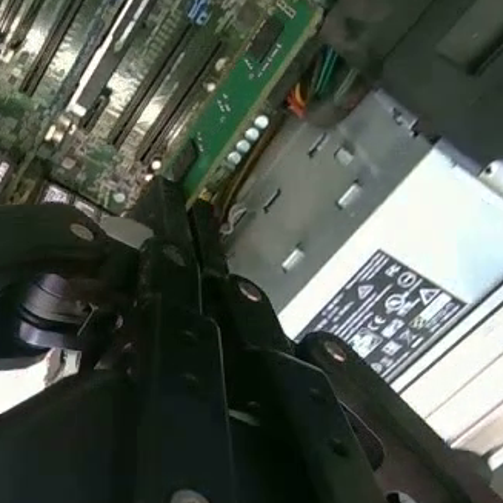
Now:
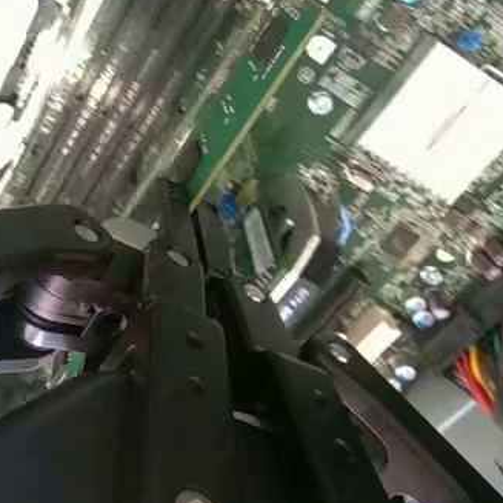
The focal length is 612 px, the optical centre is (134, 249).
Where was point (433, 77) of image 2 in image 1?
out of view
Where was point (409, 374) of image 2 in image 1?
[263, 123]
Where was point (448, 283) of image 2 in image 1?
hidden
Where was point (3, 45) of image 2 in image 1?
out of view
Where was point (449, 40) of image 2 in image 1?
out of view
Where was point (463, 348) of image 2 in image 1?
[291, 85]
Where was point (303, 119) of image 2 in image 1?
out of view
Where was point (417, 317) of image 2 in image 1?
hidden
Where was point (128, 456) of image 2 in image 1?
on the gripper
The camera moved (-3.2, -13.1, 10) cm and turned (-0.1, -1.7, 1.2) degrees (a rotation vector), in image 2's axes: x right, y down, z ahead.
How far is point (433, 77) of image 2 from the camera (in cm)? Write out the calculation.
In image 1: out of view, so can't triangulate
Depth by eye ≈ 19.6 cm
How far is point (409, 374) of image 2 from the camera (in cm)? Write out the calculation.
In image 1: (263, 123)
Lens distortion: small
Corrected for the turn = (263, 123) rotated by (0.1, 1.7, -1.2) degrees = (279, 118)
Parallax in y = 118 − 374 = -256 px
Pixels from centre = 118 − 249 = -131 px
Depth = (focal length × move down − pixels from centre × move ahead) / parallax = (612 × (-13.1) − (-131) × 10) / (-256) = (-8017.2 − (-1310)) / (-256) = -6707.2 / (-256) = 26.2 cm
